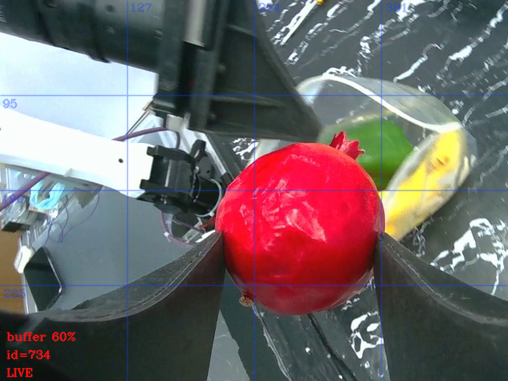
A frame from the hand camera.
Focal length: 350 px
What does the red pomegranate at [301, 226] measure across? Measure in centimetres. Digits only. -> 6.6
